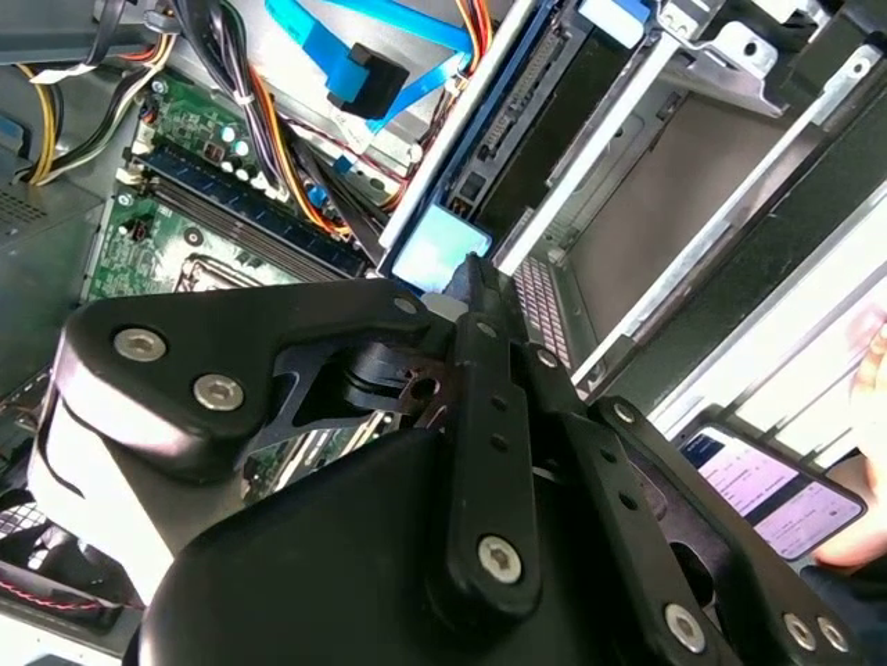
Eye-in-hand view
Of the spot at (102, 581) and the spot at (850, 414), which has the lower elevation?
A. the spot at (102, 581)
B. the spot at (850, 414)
B
